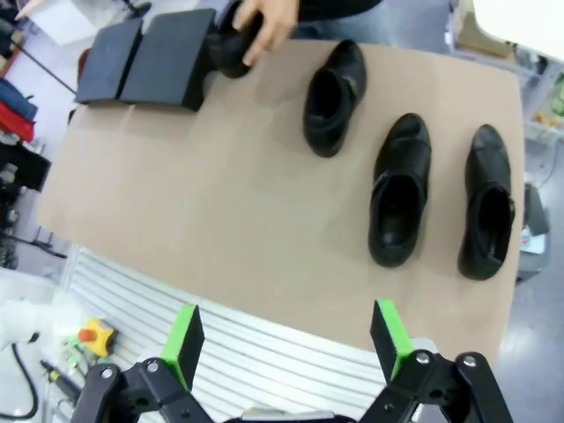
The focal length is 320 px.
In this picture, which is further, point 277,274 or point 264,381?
point 264,381

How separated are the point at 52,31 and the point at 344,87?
4162 millimetres

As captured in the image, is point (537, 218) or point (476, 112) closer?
point (476, 112)

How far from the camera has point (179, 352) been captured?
107mm

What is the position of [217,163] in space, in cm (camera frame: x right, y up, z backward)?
(-12.9, 11.2, -62.7)

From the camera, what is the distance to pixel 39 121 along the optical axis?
267.7 cm

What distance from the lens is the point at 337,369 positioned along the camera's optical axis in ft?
1.929

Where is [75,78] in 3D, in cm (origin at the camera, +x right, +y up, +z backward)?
(-216.0, 147.3, -263.2)

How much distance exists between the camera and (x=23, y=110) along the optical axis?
4.097ft

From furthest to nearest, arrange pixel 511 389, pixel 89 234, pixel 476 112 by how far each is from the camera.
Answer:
pixel 511 389
pixel 89 234
pixel 476 112

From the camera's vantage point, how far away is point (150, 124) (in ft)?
2.345

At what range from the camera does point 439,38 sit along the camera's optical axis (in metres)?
1.595

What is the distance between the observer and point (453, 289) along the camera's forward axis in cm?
45.0

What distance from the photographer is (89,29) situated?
271.1 cm

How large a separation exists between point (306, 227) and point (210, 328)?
338mm

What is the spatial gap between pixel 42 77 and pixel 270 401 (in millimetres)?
4550

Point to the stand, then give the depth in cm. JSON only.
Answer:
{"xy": [167, 58], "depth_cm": 64.1}

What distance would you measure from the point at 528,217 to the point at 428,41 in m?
1.346
